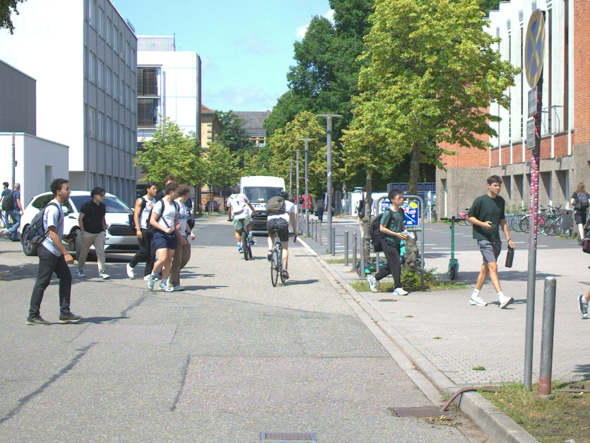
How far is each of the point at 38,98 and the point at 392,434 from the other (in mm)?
63207

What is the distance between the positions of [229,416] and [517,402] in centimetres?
214

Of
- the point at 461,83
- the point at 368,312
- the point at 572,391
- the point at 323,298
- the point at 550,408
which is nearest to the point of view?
the point at 550,408

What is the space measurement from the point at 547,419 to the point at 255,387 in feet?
10.4

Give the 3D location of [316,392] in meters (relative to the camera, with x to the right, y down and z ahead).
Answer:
(0.18, 1.45, 10.88)

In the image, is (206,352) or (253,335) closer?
(206,352)

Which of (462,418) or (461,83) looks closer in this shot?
(462,418)

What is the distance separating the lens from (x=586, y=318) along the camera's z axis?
53.5 ft

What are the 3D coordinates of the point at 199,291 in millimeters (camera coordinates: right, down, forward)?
(-1580, 1153, 20993)

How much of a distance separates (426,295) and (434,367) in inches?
330

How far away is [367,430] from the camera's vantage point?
29.4 feet

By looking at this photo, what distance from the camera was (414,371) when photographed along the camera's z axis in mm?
12102

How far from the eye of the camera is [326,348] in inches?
541

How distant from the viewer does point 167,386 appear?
1091cm

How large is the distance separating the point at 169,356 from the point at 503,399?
427cm

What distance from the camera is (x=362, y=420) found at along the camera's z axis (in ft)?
30.8

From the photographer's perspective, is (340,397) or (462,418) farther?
(340,397)

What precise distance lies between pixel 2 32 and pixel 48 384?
12.7 meters

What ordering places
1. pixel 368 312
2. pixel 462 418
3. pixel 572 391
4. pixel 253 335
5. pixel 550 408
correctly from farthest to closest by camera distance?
1. pixel 368 312
2. pixel 253 335
3. pixel 572 391
4. pixel 462 418
5. pixel 550 408

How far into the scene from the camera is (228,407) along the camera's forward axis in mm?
9779

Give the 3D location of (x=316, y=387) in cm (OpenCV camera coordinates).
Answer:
(18, 143, 1101)

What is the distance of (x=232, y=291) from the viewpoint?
21169 mm

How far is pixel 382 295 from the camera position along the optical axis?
810 inches
